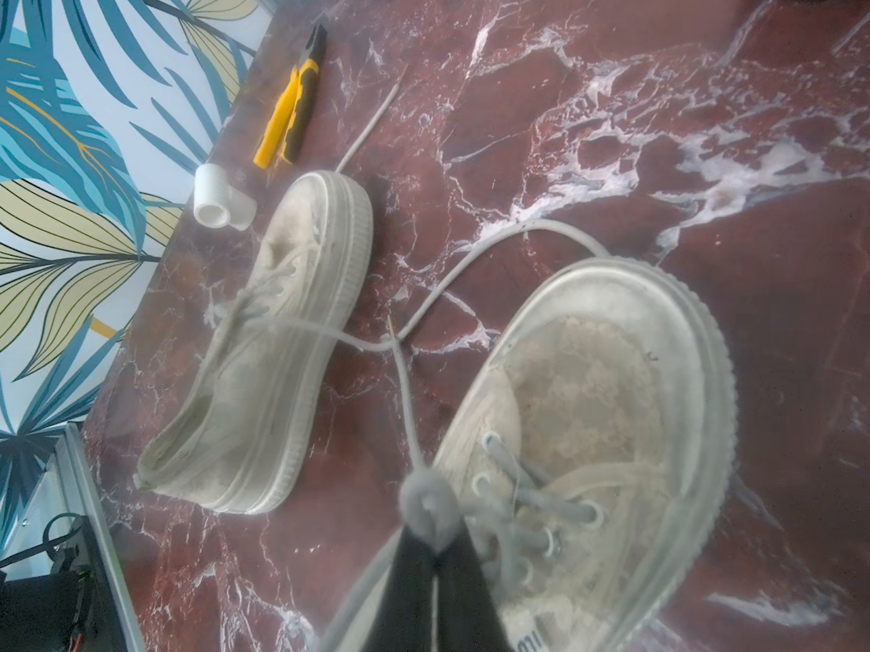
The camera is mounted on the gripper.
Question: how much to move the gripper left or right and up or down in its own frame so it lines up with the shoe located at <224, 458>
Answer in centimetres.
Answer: left 13.2 cm, down 8.9 cm

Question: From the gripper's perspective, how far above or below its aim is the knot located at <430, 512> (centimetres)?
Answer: up 1.0 cm

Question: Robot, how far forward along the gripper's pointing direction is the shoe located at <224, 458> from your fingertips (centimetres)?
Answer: 10.8 cm

